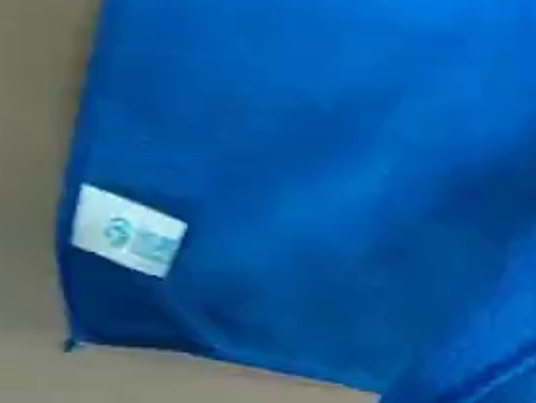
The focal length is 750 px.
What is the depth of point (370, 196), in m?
0.252
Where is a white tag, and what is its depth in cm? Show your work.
Location: (130, 241)
Edge pixels: (76, 212), (175, 252)
Span in the image = √((175 − 76)² + (252 − 212)²) = 107 px
Actual span ≈ 3.4 cm
Depth = focal length × actual span / span in the image = 750 × 3.4 / 107 = 23.8 cm
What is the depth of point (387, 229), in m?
0.259
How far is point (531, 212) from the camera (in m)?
0.261
